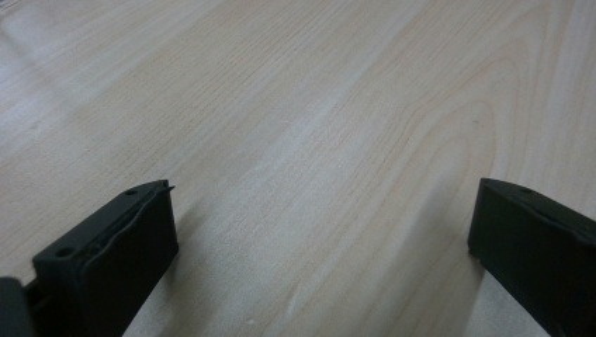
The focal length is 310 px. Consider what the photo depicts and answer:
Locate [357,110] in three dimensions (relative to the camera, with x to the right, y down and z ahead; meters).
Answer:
(0.025, -0.024, 0.126)

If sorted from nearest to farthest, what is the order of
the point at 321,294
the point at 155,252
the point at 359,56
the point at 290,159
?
the point at 155,252
the point at 321,294
the point at 290,159
the point at 359,56

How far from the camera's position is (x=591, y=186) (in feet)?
0.364

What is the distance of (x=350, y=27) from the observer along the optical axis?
14.9 centimetres

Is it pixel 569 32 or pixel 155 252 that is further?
pixel 569 32

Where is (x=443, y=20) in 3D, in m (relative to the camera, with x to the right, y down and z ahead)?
(0.073, -0.074, 0.152)

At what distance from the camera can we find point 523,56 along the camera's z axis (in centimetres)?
14.0

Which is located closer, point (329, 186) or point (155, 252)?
point (155, 252)

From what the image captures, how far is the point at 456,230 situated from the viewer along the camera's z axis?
0.104 m

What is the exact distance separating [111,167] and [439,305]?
122mm

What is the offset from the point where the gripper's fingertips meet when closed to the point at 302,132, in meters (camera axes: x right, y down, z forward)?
(-0.008, -0.022, 0.007)

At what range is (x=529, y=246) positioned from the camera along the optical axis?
67 mm

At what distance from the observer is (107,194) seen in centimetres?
10.8

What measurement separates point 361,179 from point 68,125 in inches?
4.65

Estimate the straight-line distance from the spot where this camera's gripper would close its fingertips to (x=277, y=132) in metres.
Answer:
0.029

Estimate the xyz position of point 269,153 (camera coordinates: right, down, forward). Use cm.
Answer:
(-1.1, -0.6, 11.7)

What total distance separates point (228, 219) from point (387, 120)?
73mm

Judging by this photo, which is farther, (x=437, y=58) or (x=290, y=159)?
(x=437, y=58)

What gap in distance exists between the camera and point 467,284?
9.6 cm

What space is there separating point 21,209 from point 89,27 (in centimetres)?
9.3

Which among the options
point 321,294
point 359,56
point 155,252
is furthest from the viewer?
point 359,56

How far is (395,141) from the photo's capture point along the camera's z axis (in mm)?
119

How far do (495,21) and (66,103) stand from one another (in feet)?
0.664

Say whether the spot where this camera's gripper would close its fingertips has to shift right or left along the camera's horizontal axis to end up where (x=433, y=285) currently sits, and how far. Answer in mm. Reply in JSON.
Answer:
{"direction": "right", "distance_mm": 33}

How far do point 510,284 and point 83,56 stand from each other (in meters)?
0.181

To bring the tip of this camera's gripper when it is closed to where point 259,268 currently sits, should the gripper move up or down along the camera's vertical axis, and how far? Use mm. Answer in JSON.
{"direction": "down", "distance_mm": 25}

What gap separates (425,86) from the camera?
0.434 ft
